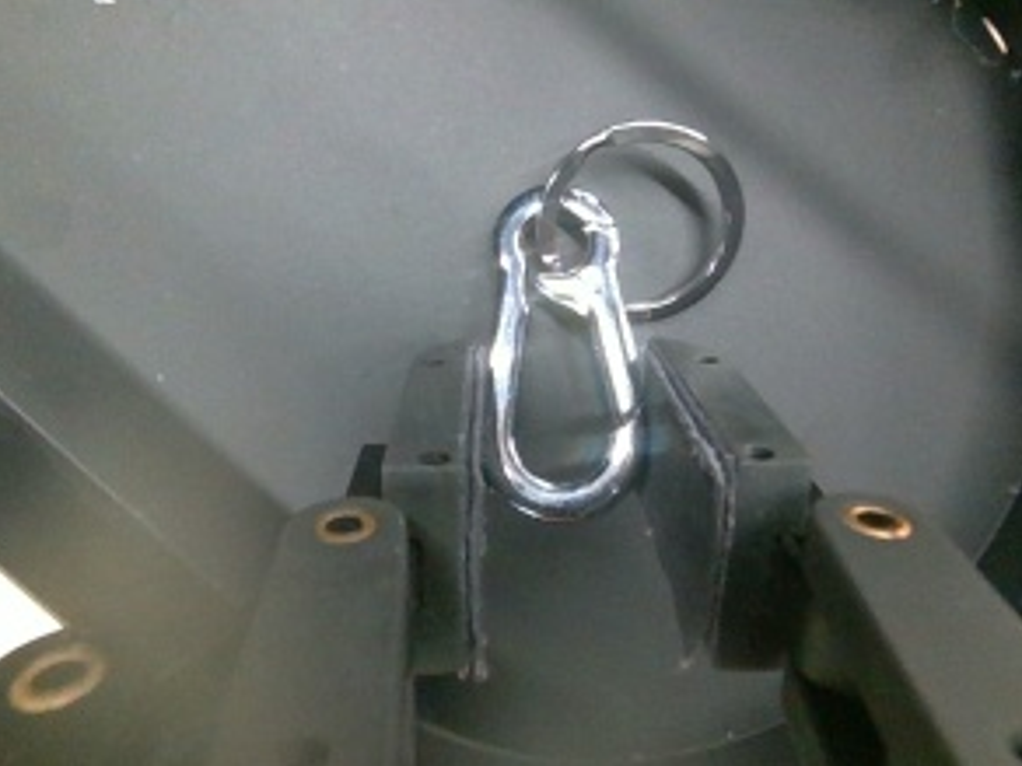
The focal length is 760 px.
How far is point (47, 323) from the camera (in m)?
0.117
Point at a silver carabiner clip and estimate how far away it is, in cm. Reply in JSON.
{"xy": [582, 288], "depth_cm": 9.8}
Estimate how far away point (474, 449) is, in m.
0.081
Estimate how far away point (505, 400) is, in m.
0.097
